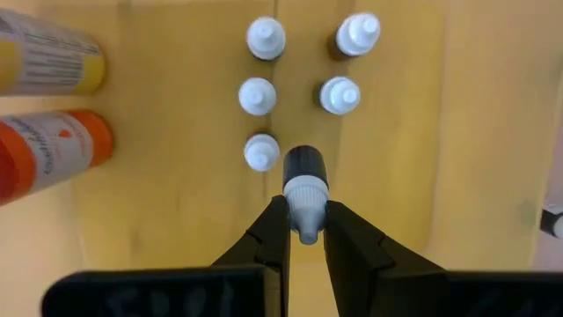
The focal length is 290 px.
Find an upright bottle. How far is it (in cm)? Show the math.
Pixel: (262, 151)
Edge pixels: (244, 152), (279, 152)
Apparent size = 279 - 244 = 35 px
Physical size ≈ 1.7 cm
Distance = focal length × physical size / apparent size = 290 × 1.7 / 35 = 14.1 cm
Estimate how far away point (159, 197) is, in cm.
18.0
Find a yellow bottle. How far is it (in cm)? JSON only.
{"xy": [44, 64], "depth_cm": 11.5}
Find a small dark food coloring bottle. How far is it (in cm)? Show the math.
Pixel: (306, 163)
Edge pixels: (285, 196), (328, 193)
Apparent size = √((328 - 285)² + (196 - 193)²) = 43 px
Physical size ≈ 1.6 cm
Distance = focal length × physical size / apparent size = 290 × 1.6 / 43 = 10.8 cm
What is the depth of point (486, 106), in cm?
17.7
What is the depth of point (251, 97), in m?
0.124
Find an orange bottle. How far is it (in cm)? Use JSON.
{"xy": [53, 154], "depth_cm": 12.1}
